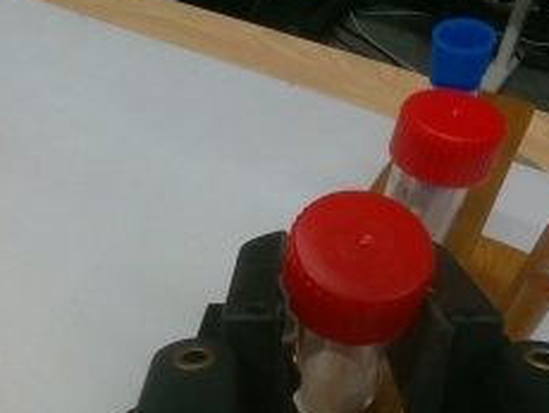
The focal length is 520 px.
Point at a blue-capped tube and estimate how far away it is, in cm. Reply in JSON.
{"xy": [461, 53], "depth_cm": 13.7}
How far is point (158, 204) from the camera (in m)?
0.274
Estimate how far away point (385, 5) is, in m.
1.889
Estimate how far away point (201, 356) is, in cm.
7.2
